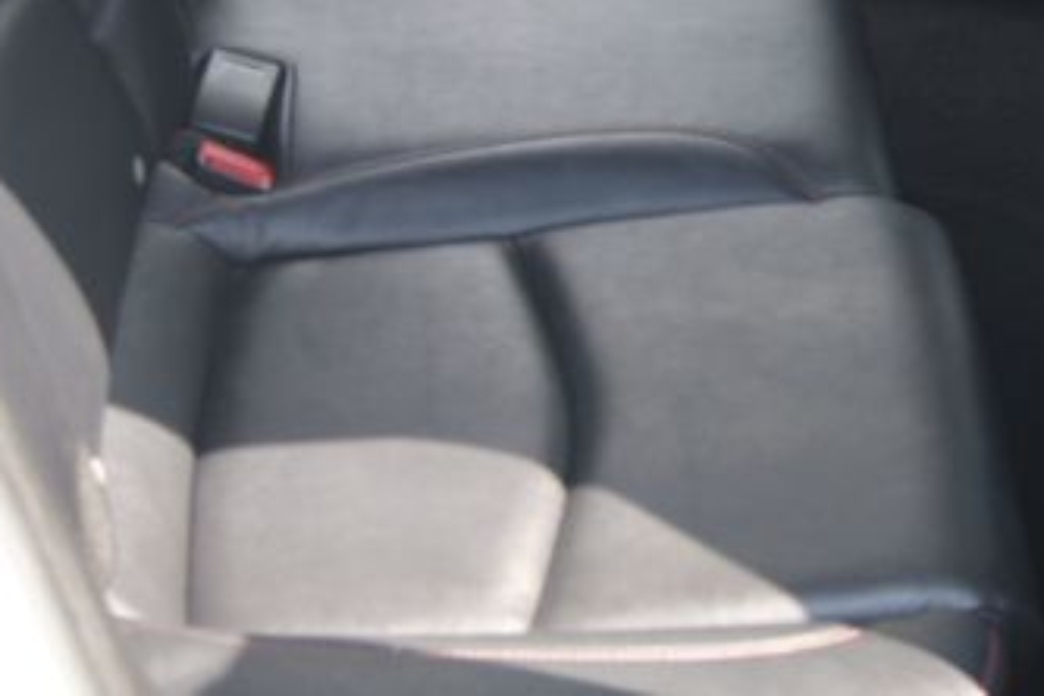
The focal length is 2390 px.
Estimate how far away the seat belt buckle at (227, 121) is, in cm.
149.0
